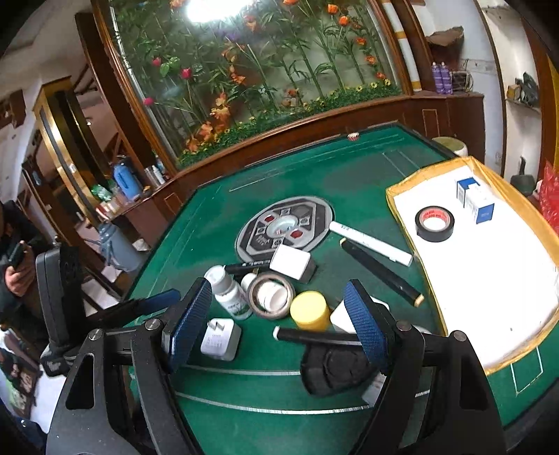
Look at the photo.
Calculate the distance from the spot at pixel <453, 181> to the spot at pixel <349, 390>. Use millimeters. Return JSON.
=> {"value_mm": 332}
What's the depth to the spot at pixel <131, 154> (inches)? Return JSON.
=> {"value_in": 54}
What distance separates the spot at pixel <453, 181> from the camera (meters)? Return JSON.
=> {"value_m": 0.26}
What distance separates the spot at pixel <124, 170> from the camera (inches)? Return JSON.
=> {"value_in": 56}
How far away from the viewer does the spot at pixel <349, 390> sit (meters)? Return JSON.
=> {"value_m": 0.15}
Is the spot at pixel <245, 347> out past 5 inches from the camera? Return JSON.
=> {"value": true}
